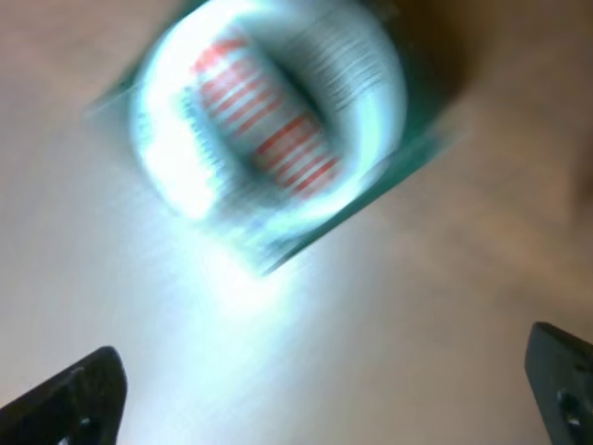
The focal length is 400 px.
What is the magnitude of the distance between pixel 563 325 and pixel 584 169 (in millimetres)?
61

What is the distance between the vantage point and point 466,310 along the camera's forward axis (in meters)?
0.146

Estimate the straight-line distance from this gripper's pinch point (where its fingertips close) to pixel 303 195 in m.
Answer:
0.042

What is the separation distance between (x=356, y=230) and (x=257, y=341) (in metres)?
0.073

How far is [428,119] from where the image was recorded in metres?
0.115

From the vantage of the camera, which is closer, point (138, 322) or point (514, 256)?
point (514, 256)

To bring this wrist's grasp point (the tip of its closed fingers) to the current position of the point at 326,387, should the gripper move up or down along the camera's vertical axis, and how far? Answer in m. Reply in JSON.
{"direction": "down", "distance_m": 0.041}

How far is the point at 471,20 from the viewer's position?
0.329 ft

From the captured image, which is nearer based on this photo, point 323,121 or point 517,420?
point 323,121

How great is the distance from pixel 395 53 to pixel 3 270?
0.635ft

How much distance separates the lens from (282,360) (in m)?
0.180

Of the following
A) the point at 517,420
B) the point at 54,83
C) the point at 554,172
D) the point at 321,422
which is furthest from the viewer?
the point at 321,422

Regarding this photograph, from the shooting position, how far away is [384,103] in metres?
0.093

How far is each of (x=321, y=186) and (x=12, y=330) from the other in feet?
0.657

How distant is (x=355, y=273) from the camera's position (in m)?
0.148

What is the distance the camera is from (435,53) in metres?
0.106

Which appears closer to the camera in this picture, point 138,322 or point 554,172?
point 554,172

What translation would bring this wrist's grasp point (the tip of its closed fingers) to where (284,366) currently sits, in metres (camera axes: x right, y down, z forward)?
(-0.009, 0.031, 0.086)

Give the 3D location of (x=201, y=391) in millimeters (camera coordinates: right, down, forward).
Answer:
(-47, 85, 204)

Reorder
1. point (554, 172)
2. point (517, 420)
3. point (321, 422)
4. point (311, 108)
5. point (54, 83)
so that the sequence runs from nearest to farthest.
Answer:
1. point (311, 108)
2. point (554, 172)
3. point (54, 83)
4. point (517, 420)
5. point (321, 422)

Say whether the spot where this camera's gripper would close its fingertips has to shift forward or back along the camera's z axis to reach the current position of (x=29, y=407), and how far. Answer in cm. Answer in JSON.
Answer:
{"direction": "back", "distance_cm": 2.8}

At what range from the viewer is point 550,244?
0.413 ft

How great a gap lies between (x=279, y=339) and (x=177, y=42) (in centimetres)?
12.4

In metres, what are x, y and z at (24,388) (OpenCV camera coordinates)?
(-0.159, 0.097, 0.239)

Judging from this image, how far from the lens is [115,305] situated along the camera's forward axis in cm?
18.5

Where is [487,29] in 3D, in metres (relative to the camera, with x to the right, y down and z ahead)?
(0.049, -0.050, 0.100)
